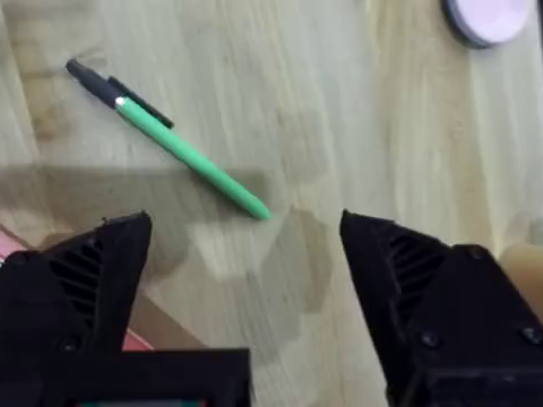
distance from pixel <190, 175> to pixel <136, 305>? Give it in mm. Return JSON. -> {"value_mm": 83}
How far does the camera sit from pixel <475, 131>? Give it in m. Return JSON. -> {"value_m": 0.345}
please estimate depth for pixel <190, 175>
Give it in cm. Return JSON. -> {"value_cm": 24.9}
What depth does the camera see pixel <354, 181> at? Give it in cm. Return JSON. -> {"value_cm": 29.9}
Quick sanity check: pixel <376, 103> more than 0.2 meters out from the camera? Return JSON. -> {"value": true}
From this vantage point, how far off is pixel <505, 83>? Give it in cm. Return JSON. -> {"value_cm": 35.7}
